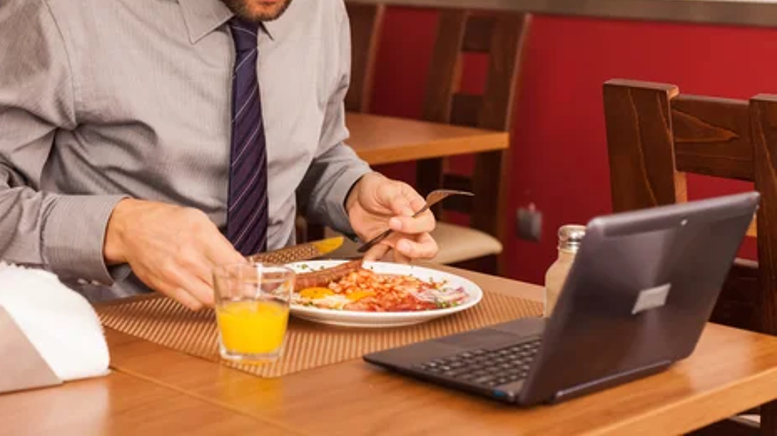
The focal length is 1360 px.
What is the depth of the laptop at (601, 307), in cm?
119.1
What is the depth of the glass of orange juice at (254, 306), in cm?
129.0
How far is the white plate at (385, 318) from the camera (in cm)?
142.0
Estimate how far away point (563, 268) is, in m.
1.387
